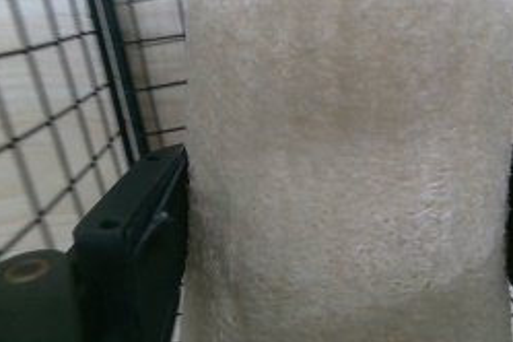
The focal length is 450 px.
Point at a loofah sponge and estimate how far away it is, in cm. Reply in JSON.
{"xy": [349, 186], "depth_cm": 7.1}
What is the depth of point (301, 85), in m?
0.070
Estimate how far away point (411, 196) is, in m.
0.071
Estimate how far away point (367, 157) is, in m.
0.071
